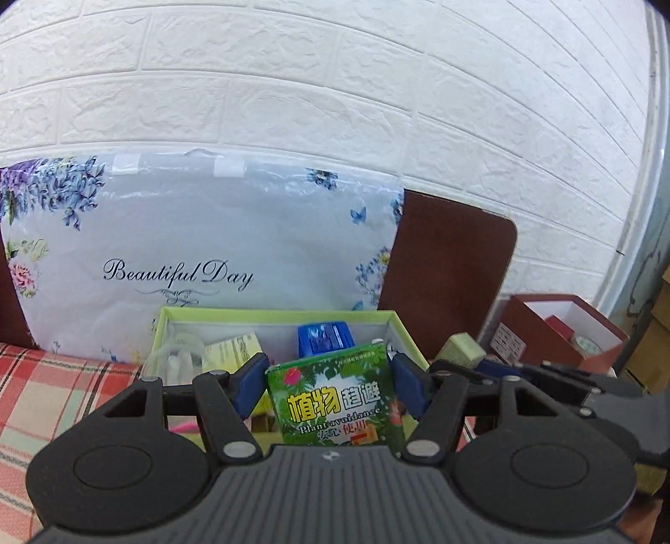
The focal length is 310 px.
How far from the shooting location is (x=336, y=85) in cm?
27.1

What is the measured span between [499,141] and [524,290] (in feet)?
0.94

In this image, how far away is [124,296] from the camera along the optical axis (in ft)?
0.97

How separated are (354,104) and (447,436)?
314 millimetres

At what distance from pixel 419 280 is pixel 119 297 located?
365mm

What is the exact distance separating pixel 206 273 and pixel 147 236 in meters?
0.07

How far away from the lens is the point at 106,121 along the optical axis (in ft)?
0.73

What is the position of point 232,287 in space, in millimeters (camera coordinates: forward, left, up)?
(325, 106, -5)

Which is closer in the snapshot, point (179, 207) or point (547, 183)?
point (179, 207)

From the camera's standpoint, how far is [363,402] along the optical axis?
0.428 ft

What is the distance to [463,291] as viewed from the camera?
41.6cm

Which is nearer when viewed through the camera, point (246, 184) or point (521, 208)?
point (246, 184)

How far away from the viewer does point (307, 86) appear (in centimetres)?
26.6

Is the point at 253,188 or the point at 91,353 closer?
the point at 253,188

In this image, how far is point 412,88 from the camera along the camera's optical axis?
28.8cm

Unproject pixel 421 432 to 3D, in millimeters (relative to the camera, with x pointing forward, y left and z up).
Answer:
(66, -22, -36)

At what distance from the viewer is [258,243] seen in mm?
310

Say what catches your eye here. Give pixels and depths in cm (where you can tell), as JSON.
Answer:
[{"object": "open lime-green box", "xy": [277, 315], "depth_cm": 34.3}, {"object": "packet", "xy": [335, 398], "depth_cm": 13.0}, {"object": "floral bag", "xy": [201, 251], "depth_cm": 29.6}, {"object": "checked counter", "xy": [50, 393]}]
